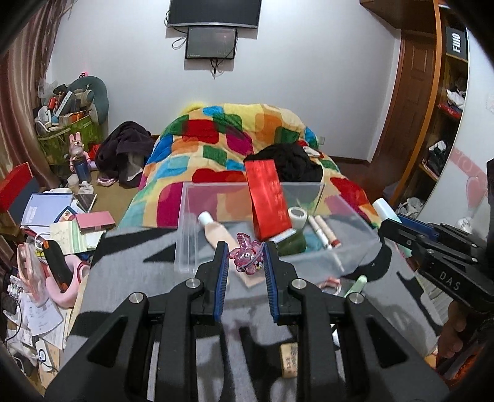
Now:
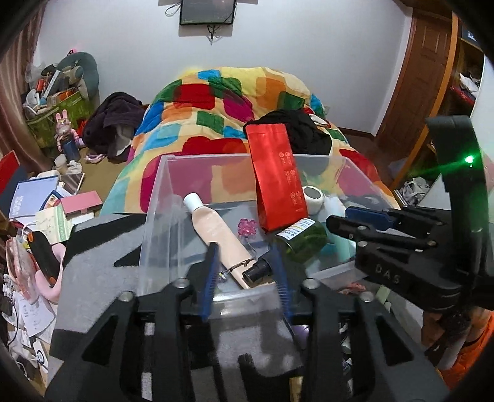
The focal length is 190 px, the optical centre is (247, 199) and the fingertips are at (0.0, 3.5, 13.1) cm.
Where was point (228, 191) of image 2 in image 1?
[230, 214]
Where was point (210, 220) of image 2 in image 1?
[219, 231]
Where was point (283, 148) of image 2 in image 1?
[272, 178]
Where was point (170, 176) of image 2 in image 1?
[188, 198]
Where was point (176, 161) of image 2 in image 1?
[194, 188]
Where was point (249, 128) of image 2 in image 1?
[246, 163]
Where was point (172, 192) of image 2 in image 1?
[189, 211]
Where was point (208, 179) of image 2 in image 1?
[215, 203]
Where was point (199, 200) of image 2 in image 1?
[210, 217]
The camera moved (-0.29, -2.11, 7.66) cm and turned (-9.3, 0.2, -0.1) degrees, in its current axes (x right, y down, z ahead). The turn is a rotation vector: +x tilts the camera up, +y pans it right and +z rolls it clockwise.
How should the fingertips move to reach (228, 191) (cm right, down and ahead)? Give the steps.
Match in image 1: (230, 214)
Lens distortion: too large to triangulate
Estimated depth ≈ 24.3 cm
Right of the camera = (x − centre x) × depth / focal length = (228 − 247) × 24.3 / 190 = -2.4 cm
Down from the camera = (y − centre y) × depth / focal length = (191 − 199) × 24.3 / 190 = -1.0 cm
Offset = (right, down, depth) − fingertips = (-2.4, -1.0, 24.3) − (0.0, 3.5, 13.1) = (-2.4, -4.5, 11.2) cm
Is that point where the fingertips would close? no
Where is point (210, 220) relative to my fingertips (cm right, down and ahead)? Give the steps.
Match in image 1: (219, 231)
Lens distortion: small
Without the rotation = (219, 231) rotated by (9.3, -0.2, 0.1) degrees = (219, 200)
Disparity in y = 200 − 220 = -20 px
Pixels from centre = 200 − 199 = 1 px
Depth = (focal length × move down − pixels from centre × move ahead) / disparity = (190 × (-2.11) − 1 × 7.66) / (-20) = (-400.9 − 7.66) / (-20) = -408.56 / (-20) = 20.4 cm
Right of the camera = (x − centre x) × depth / focal length = (210 − 247) × 20.4 / 190 = -4.0 cm
Down from the camera = (y − centre y) × depth / focal length = (220 − 199) × 20.4 / 190 = 2.3 cm
Offset = (right, down, depth) − fingertips = (-4.0, 2.3, 20.4) − (0.0, 3.5, 13.1) = (-4.0, -1.2, 7.3) cm
Is that point where the fingertips would close? no
